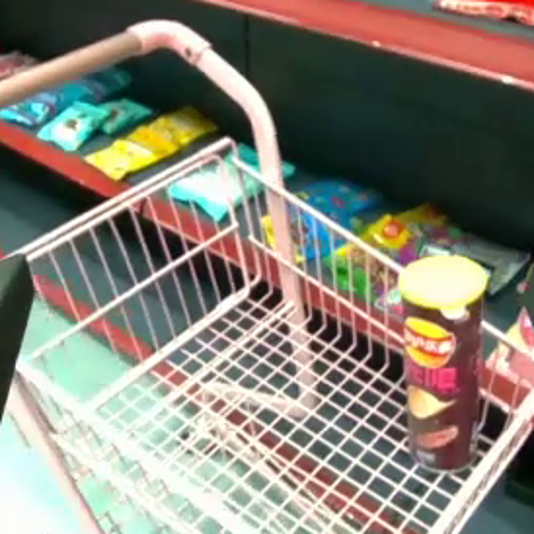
(1) Let's figure out how wide the yellow lid is. I need it in cm. Round it.
Solution: It's about 7 centimetres across.
(2) Say the depth of the yellow lid. I need it in cm. Round it.
Solution: The camera is 50 centimetres from the yellow lid.
